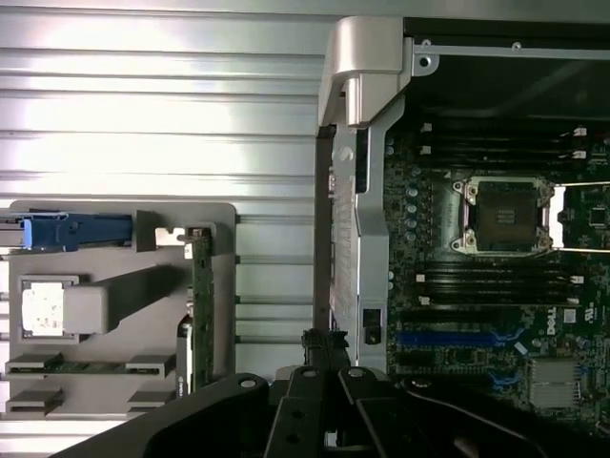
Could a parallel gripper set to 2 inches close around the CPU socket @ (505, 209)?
no
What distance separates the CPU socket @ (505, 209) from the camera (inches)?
It's about 13.8 inches away.
